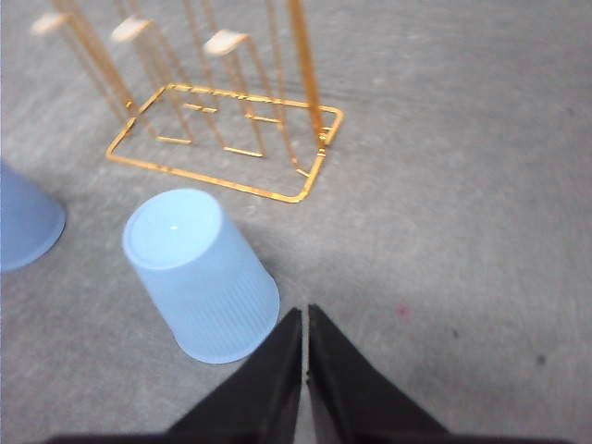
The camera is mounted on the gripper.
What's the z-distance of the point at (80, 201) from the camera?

0.413 m.

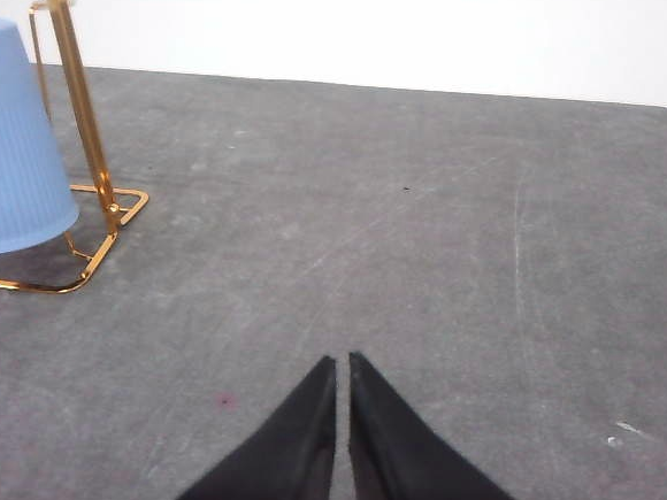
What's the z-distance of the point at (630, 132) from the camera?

0.596 m.

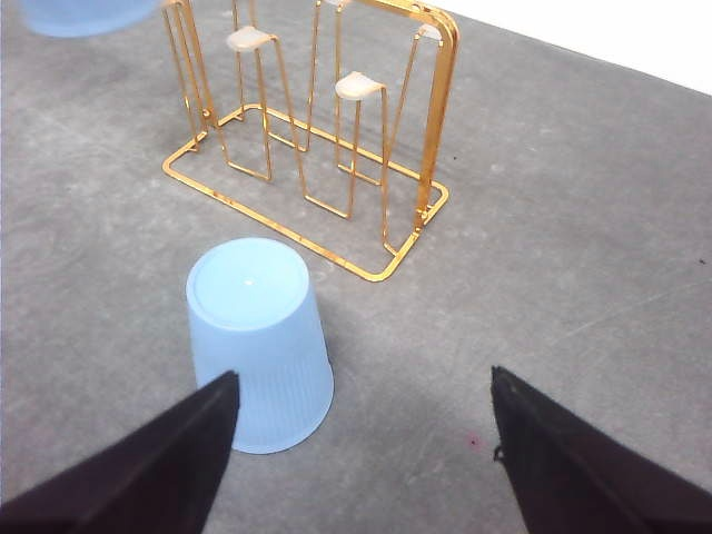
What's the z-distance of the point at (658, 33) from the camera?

0.580 m.

